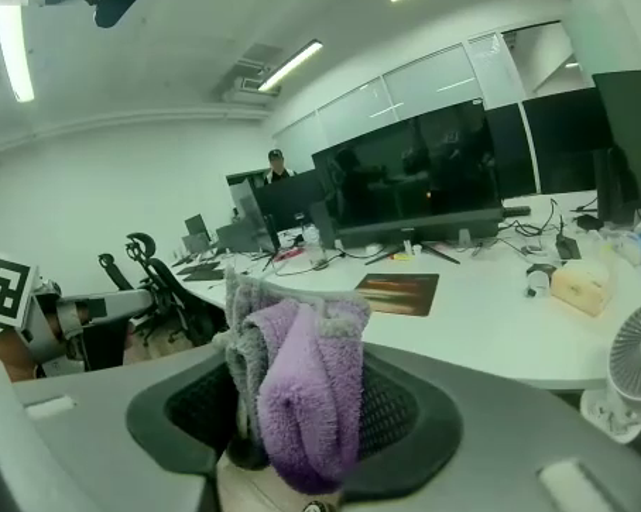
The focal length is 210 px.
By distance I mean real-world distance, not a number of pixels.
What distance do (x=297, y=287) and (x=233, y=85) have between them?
156.86 inches

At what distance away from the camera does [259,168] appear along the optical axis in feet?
12.791

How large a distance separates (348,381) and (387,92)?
359.9cm

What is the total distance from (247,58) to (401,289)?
4119 millimetres

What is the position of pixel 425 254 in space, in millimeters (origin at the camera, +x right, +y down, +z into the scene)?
(388, 0, 765)

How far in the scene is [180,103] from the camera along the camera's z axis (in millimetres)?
2442

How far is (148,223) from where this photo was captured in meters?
2.405

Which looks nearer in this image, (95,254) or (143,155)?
(95,254)

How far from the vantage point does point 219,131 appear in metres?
3.212

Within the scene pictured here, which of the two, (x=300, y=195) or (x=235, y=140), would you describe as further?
(x=235, y=140)

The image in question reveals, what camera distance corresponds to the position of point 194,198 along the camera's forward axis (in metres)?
2.921

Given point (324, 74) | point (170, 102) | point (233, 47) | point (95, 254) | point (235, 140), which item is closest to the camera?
point (95, 254)

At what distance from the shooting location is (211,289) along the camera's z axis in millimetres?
1013

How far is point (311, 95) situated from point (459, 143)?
3.645 m

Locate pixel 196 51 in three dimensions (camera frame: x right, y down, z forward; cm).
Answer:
(-160.7, -277.8, 183.6)

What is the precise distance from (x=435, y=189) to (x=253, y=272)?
91.6cm

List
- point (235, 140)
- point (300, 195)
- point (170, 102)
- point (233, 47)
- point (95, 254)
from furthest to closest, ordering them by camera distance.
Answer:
1. point (235, 140)
2. point (170, 102)
3. point (233, 47)
4. point (95, 254)
5. point (300, 195)

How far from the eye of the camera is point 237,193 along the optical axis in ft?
3.739

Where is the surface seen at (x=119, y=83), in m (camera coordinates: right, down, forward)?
(-2.668, -2.298, 1.567)

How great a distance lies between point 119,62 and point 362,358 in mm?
3580

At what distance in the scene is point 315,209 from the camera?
1.065 m

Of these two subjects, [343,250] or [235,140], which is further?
[235,140]

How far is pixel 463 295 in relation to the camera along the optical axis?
485mm
